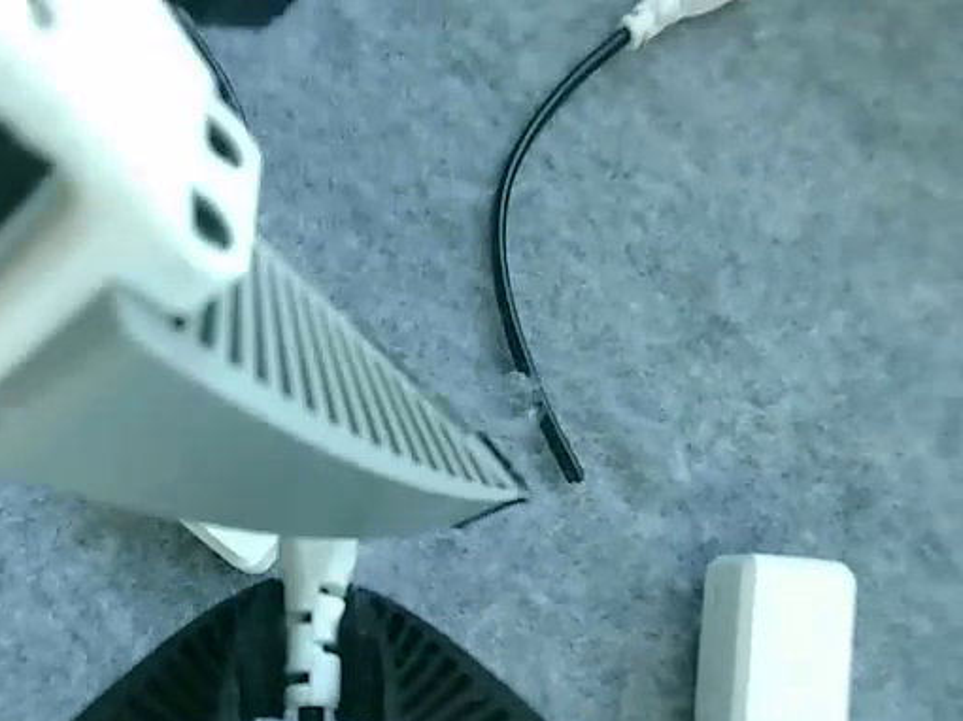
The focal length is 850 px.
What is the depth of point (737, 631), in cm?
16.1
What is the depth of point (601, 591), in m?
0.19
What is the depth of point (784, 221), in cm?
20.9
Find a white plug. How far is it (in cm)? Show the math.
Pixel: (777, 640)
Edges: (697, 699), (846, 708)
Span in pixels = √((846 − 697)² + (708 − 699)²) = 149 px
Actual span ≈ 2.8 cm
Depth = focal length × actual span / span in pixels = 850 × 2.8 / 149 = 16.0 cm
